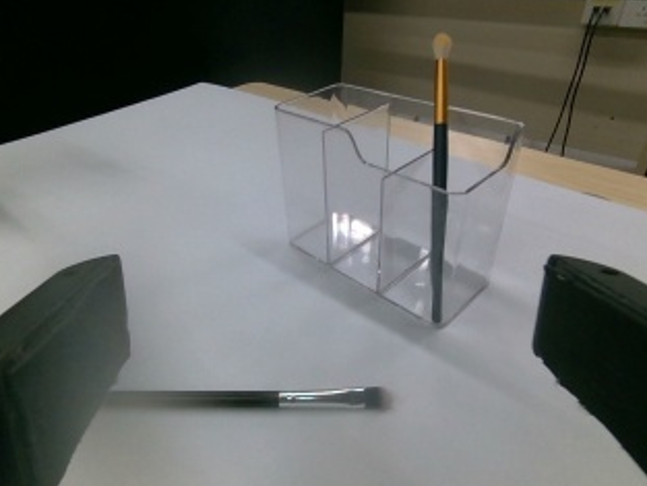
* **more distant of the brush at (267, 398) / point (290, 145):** point (290, 145)
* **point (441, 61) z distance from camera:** 246 mm
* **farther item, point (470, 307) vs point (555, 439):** point (470, 307)
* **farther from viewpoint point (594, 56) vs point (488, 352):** point (594, 56)
